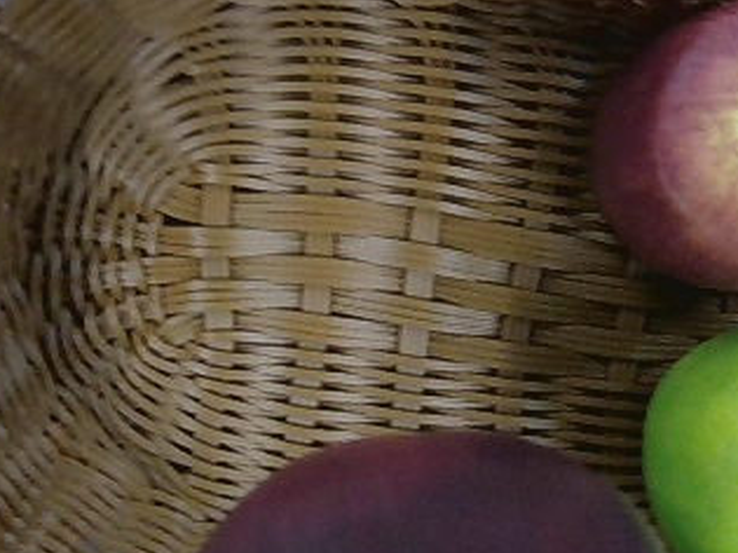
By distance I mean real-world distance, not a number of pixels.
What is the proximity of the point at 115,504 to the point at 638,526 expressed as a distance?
178 millimetres

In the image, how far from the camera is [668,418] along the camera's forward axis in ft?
0.914

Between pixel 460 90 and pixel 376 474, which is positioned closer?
pixel 376 474

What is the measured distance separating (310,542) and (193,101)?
0.179 metres

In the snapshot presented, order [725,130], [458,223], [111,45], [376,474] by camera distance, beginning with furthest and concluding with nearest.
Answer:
[458,223] > [111,45] > [725,130] > [376,474]

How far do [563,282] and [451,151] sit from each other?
49mm

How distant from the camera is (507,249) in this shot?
1.018 feet

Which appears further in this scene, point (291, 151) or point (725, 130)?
point (291, 151)

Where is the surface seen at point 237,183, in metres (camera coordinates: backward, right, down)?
(-0.306, -0.037, -0.026)

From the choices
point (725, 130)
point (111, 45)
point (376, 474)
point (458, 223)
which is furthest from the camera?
point (458, 223)

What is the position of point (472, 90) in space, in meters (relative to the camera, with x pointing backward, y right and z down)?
(-0.307, 0.029, -0.053)

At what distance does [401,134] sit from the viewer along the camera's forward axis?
1.010ft

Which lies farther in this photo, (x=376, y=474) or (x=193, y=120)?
(x=193, y=120)

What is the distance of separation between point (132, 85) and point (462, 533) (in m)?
0.189

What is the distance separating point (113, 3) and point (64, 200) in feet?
0.187

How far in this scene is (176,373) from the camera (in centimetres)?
31.1

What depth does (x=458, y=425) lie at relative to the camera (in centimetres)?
31.6

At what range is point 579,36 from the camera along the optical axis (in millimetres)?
308

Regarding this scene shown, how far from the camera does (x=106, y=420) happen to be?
308mm

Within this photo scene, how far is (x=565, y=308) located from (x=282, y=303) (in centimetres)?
8.1

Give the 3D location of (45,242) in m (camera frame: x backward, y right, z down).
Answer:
(-0.300, -0.089, -0.009)

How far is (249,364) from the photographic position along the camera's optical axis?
0.311 m

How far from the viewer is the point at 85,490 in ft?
0.989
